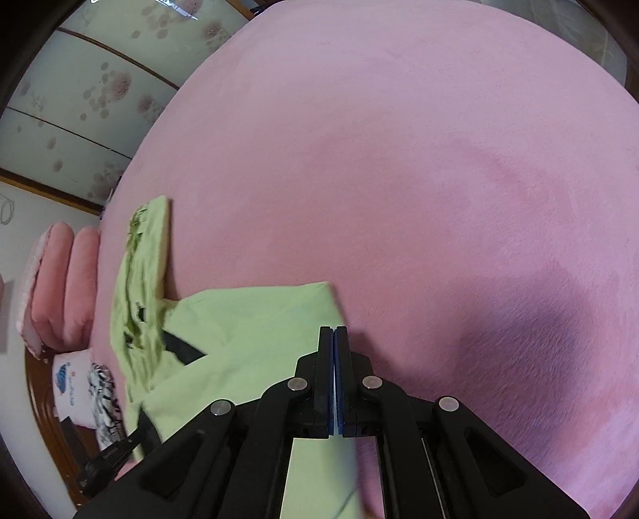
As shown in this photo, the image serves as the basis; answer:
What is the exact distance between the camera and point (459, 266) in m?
0.132

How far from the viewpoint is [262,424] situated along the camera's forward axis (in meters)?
0.060

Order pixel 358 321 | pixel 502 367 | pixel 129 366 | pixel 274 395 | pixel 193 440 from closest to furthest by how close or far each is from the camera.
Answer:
pixel 193 440, pixel 274 395, pixel 502 367, pixel 358 321, pixel 129 366

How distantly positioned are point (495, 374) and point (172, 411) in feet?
0.981

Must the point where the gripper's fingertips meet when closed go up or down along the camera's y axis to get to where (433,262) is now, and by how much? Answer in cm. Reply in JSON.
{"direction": "up", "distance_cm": 4.2}

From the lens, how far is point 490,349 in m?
0.111

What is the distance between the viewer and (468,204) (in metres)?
0.135

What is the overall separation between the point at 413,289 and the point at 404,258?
2.1cm

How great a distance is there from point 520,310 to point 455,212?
7.3cm

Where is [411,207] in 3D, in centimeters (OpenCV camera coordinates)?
(5.6, -4.3, 15.4)

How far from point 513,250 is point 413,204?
0.073m

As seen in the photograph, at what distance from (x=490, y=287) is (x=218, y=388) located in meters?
0.221

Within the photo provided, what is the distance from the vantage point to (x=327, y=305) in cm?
16.1

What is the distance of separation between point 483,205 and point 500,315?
69mm

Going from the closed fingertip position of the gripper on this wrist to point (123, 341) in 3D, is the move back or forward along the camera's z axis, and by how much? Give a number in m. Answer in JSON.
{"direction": "forward", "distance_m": 0.189}

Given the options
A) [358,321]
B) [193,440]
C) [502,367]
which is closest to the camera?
[193,440]

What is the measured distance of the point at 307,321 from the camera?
6.43 inches

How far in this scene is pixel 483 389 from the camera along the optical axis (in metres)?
0.108

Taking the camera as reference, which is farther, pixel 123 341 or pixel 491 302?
pixel 123 341

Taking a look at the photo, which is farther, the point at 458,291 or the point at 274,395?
the point at 458,291

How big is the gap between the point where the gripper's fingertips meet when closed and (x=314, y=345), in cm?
3.0

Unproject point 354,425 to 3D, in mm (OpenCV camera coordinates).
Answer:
(9, 49, 68)

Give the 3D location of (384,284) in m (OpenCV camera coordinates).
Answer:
(0.036, 0.008, 0.152)

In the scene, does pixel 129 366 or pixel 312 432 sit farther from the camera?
pixel 129 366

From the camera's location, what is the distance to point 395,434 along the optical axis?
0.056 metres

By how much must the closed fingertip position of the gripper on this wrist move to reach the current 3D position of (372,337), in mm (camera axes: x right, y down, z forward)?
(26, 4, 17)

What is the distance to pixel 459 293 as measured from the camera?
128mm
